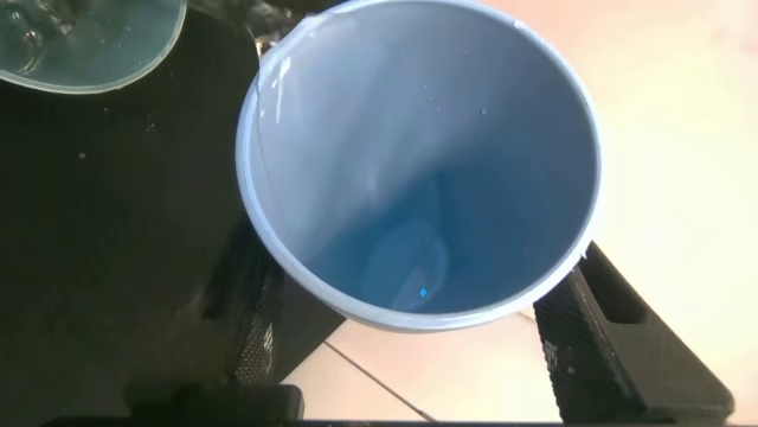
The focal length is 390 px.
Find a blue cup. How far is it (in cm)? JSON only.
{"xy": [422, 166], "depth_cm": 13.3}
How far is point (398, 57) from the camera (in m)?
0.106
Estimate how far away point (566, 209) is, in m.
0.088
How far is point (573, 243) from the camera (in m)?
0.075
